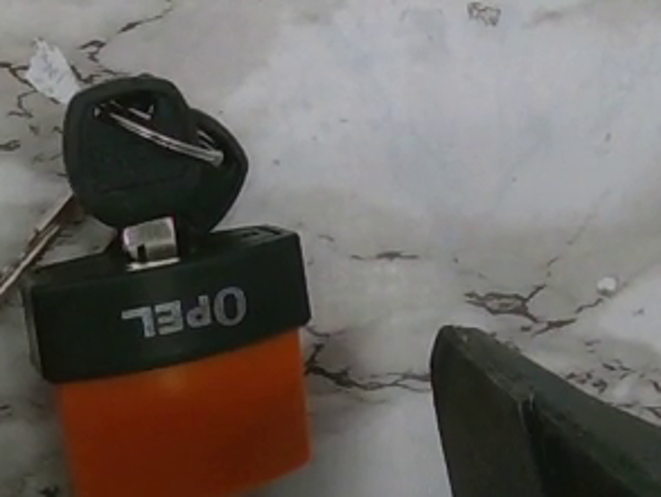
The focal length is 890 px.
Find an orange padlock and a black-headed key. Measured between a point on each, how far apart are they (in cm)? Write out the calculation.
Orange padlock: pixel (174, 416), depth ≈ 14.0 cm
Black-headed key: pixel (152, 157), depth ≈ 14.1 cm
Gap in the image plane ≈ 4.1 cm
Depth gap = 14.1 − 14.0 = 0.1 cm
Total distance = √(gap in the image plane² + depth gap²) = √(4.1² + 0.1²) = 4.1 cm
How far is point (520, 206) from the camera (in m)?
0.184
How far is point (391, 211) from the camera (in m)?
0.178
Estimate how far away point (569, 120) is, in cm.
18.8
